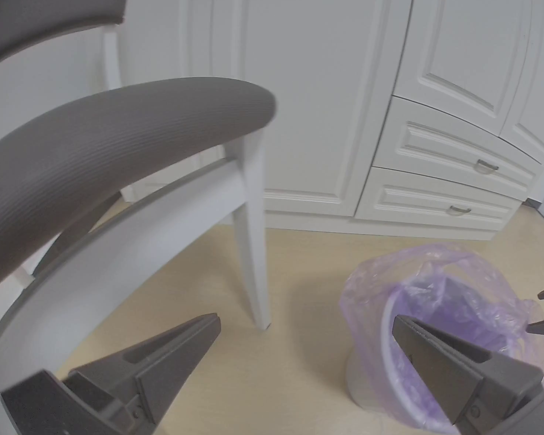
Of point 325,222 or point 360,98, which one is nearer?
point 360,98

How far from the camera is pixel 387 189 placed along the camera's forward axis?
19.10 inches

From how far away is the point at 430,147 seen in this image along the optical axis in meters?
0.377

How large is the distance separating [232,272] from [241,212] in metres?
0.379

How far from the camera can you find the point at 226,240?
613mm

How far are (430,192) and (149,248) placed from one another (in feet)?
2.183

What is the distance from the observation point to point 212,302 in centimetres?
44.9

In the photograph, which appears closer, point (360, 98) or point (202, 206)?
point (202, 206)

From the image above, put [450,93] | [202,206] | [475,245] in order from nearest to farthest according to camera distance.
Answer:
1. [202,206]
2. [450,93]
3. [475,245]

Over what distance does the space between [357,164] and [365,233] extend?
276 mm

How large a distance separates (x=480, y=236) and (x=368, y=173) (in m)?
0.701

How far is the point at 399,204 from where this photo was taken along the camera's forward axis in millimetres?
509

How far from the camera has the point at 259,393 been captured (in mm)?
291

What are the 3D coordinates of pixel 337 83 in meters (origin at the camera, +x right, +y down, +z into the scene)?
(0.129, -0.287, 0.341)

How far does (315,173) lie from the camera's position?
1.605 ft

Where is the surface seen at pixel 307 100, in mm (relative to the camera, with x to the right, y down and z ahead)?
(70, -256, 376)

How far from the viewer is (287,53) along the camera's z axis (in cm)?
31.8

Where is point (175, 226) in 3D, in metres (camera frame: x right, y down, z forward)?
(-0.059, 0.005, 0.114)

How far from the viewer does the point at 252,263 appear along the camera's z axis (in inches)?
9.09

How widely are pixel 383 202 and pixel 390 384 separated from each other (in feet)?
1.612

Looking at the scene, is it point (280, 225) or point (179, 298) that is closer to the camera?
point (179, 298)

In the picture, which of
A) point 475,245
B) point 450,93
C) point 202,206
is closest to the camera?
point 202,206

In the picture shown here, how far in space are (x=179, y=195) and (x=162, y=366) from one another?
0.090 meters
